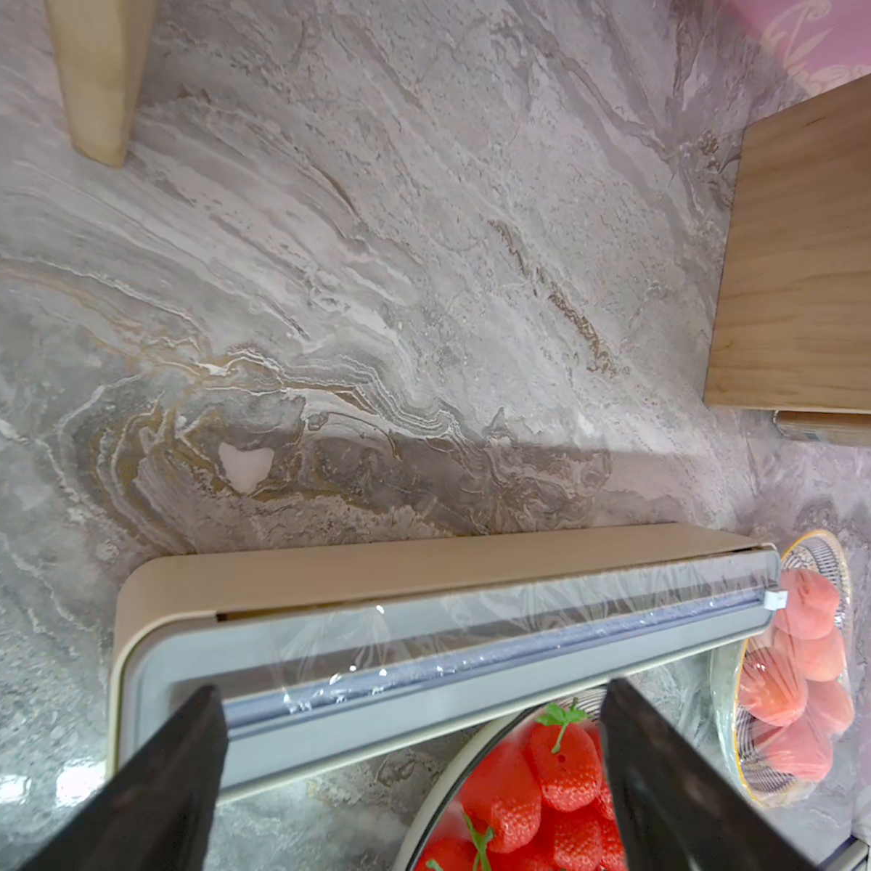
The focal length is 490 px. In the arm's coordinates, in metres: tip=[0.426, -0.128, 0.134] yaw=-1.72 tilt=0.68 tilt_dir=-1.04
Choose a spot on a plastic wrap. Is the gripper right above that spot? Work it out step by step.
Plastic wrap: at (345, 681)
Going straight down, the gripper lands at: (297, 584)
Gap right in the picture: about 0.011 m
Gap up in the picture: about -0.027 m
Picture right, in the arm's axes = (cos(yaw), sin(yaw)) = (cos(-1.72), sin(-1.72)) = (-0.149, -0.989)
Picture up, in the arm's axes = (-sin(yaw), cos(yaw)) = (0.989, -0.149)
Move = gap right * picture right + gap up * picture up = 0.011 * (-0.149, -0.989) + (-0.027) * (0.989, -0.149) = (-0.028, -0.007) m
Target = tip + move = (0.426, -0.128) + (-0.028, -0.007) = (0.398, -0.135) m
Distance to move = sqrt((-0.028)^2 + (-0.007)^2) = 0.029 m
Lined up (within 0.02 m)? 0.029 >= 0.02, so no
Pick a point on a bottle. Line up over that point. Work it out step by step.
Bottle: at (859, 430)
Going straight down, the gripper lands at: (297, 584)
Gap right in the picture: about 0.430 m
Gap up in the picture: about 0.029 m
Picture right, in the arm's axes = (cos(yaw), sin(yaw)) = (cos(-1.72), sin(-1.72)) = (-0.149, -0.989)
Picture up, in the arm's axes = (-sin(yaw), cos(yaw)) = (0.989, -0.149)
Move = gap right * picture right + gap up * picture up = 0.430 * (-0.149, -0.989) + 0.029 * (0.989, -0.149) = (-0.035, -0.430) m
Target = tip + move = (0.426, -0.128) + (-0.035, -0.430) = (0.391, -0.558) m
Distance to move = sqrt((-0.035)^2 + (-0.430)^2) = 0.431 m
Already lined up (within 0.02 m)? 0.431 >= 0.02, so no
